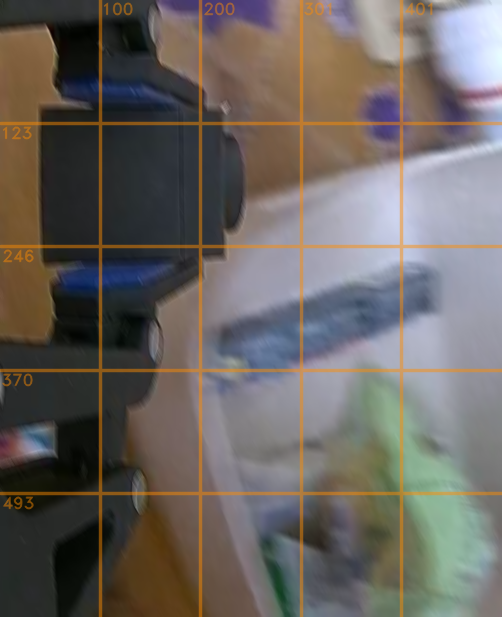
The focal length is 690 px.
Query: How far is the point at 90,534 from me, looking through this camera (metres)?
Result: It's 0.094 m away.
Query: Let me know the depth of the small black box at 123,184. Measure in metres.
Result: I'd say 0.122 m.
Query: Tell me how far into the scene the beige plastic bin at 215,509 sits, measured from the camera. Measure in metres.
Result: Looks like 0.213 m.
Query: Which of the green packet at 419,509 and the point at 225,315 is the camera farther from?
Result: The point at 225,315 is more distant.
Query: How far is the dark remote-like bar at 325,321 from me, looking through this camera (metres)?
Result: Maybe 0.339 m.
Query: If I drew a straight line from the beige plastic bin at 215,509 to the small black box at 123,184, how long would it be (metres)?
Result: I'd say 0.125 m.
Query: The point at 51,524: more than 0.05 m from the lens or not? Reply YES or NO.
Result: YES.
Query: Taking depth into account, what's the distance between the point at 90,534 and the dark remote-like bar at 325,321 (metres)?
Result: I'd say 0.253 m.
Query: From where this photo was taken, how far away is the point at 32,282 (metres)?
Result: Around 0.283 m.
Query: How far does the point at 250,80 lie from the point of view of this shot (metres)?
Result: Around 0.321 m.
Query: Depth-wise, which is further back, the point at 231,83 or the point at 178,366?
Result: It would be the point at 231,83.
